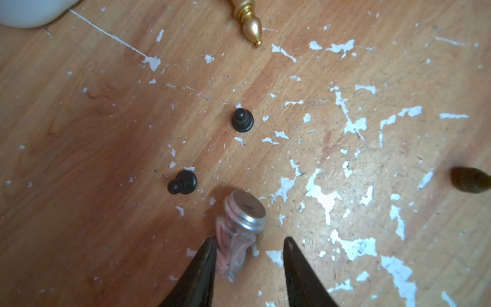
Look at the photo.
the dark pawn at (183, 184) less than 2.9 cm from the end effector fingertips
No
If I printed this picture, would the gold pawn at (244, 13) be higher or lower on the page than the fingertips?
Higher
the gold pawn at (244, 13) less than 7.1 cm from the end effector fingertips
No
